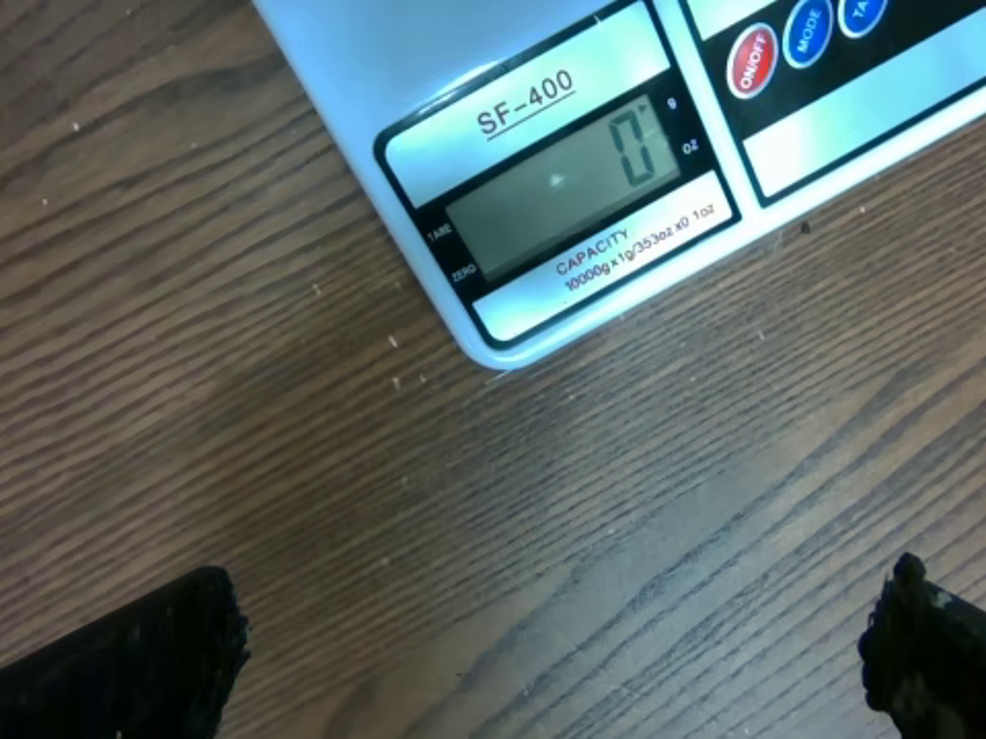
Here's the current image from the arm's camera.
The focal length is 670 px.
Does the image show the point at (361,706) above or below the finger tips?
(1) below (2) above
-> (1)
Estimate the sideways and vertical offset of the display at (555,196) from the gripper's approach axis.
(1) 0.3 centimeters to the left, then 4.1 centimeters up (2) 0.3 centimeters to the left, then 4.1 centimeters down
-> (1)
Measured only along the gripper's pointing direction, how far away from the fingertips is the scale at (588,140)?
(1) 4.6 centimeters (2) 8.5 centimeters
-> (2)
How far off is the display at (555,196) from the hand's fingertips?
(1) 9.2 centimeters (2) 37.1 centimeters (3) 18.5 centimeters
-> (1)
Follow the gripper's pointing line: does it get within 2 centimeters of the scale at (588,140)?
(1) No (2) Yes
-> (1)
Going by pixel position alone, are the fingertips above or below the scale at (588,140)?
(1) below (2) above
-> (1)
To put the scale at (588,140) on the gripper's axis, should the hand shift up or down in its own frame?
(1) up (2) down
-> (1)
